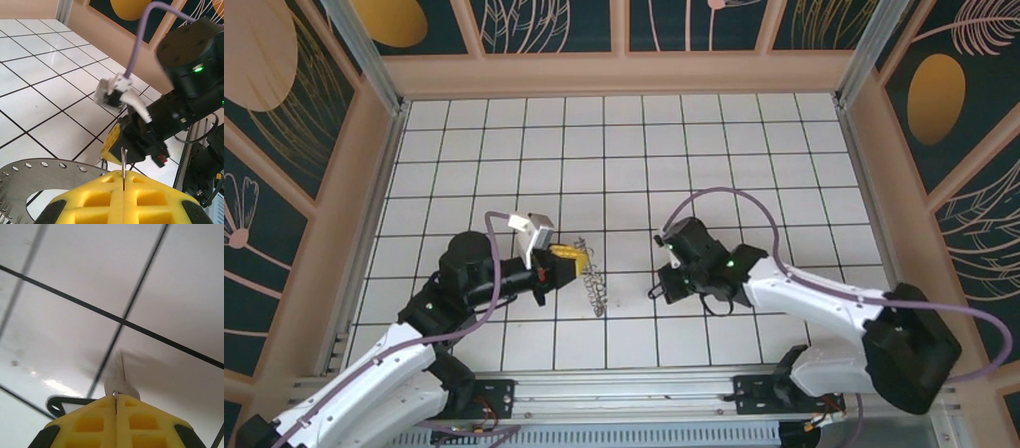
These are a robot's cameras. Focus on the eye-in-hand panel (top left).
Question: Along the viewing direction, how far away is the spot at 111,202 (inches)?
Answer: About 2.5 inches

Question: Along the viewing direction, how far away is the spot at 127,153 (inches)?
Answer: About 10.6 inches

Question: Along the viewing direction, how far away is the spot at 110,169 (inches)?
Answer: About 14.4 inches

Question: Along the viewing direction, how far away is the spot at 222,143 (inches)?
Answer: About 15.4 inches

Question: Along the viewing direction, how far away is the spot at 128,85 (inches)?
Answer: About 8.8 inches

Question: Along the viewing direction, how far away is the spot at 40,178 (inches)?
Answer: About 4.9 inches

